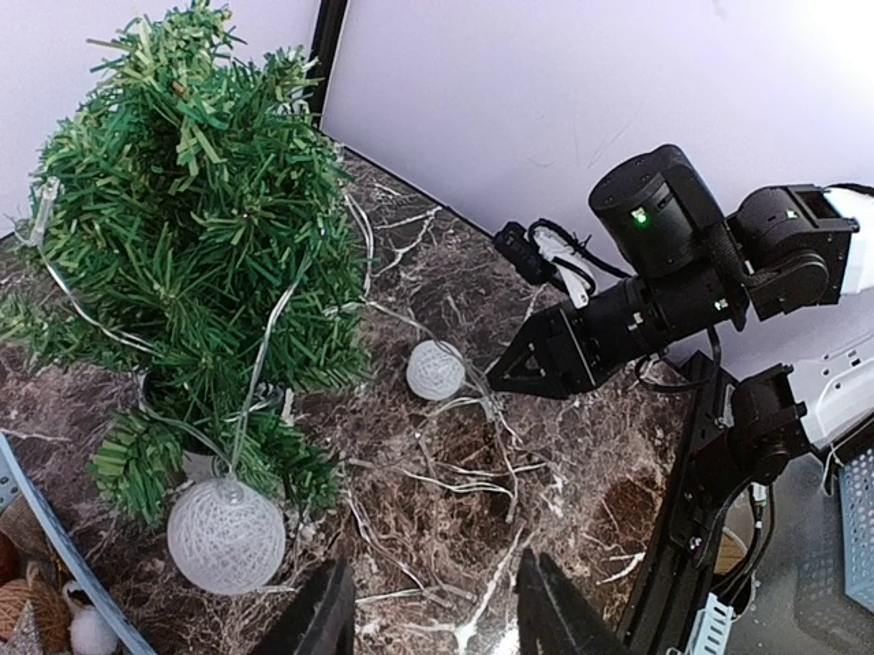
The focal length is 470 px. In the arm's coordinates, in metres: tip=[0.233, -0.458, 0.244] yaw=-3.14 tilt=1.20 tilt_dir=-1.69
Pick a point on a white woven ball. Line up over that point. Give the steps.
White woven ball: at (226, 531)
Spot straight below the gripper: (330, 647)
Offset right in the image: about -0.057 m
Offset up in the image: about 0.026 m
Image right, in the arm's axes = (cos(yaw), sin(yaw)) = (cos(-3.14), sin(-3.14)) = (-1.000, -0.002)
Image up, in the arm's axes = (-sin(yaw), cos(yaw)) = (0.002, -1.000)
Move = offset right * image right + offset up * image up = -0.057 * (-1.000, -0.002) + 0.026 * (0.002, -1.000) = (0.057, -0.026) m
Target = tip + move = (0.233, -0.458) + (0.057, -0.026) = (0.290, -0.484) m
Length of the move = sqrt(0.057^2 + (-0.026)^2) = 0.063 m
Lined up before moving (within 0.02 m)? 0.063 >= 0.02, so no
